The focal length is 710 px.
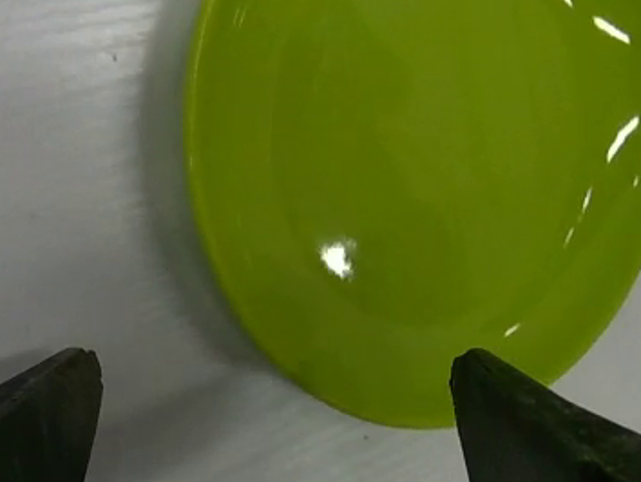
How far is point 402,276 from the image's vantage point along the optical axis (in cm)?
19.1

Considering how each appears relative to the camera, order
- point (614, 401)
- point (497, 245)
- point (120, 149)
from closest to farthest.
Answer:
point (120, 149) → point (497, 245) → point (614, 401)

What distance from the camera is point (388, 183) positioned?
187 millimetres

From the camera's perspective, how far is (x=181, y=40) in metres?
0.159

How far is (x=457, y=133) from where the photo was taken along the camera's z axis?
0.641 feet

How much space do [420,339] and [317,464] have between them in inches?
1.73

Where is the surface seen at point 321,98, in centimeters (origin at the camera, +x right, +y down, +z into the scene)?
(0.0, -3.4, 17.5)

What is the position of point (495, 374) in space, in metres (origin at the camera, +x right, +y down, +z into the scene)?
(0.032, 0.024, 0.128)

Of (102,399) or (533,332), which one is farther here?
(533,332)

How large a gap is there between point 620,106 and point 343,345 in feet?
0.372

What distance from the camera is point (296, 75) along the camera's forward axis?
0.171 m

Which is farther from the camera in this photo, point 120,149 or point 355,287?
point 355,287

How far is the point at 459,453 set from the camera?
212 millimetres

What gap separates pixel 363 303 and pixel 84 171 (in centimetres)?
7.7

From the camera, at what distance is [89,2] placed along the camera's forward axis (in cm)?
14.9

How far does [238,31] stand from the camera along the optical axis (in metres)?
0.160

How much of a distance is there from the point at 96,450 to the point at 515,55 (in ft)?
0.496
